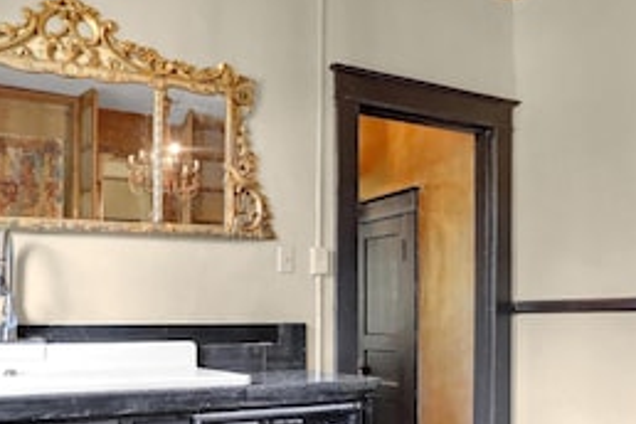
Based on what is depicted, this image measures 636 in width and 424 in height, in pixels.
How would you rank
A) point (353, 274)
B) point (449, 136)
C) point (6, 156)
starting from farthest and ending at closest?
point (449, 136) > point (353, 274) > point (6, 156)

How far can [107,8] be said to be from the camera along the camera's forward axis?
3354 millimetres

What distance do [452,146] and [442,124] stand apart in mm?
563

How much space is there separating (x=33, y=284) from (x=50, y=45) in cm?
89

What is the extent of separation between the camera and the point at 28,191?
10.2ft

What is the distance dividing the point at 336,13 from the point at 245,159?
86 centimetres

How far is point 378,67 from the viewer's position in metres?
3.97

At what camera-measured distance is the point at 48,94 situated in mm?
3190

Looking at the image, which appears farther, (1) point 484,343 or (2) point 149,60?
(1) point 484,343

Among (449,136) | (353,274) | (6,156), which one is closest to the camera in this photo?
(6,156)

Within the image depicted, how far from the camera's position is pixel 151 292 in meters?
3.29

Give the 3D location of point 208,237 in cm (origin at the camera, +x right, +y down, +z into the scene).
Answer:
(-45, 12, 343)

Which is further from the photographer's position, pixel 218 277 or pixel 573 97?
pixel 573 97

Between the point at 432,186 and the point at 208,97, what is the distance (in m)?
1.86

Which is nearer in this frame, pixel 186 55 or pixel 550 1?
pixel 186 55

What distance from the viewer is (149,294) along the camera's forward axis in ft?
10.8

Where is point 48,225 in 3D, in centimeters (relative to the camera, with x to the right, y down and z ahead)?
(-99, 6, 311)

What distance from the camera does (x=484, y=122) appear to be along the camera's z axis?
4.24 meters

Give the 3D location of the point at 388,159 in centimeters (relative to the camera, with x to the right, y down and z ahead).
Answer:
(49, -35, 562)

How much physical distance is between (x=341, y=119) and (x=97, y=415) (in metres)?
1.89

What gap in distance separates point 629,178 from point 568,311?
0.71m

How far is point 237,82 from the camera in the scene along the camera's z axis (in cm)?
355

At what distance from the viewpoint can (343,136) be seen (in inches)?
150
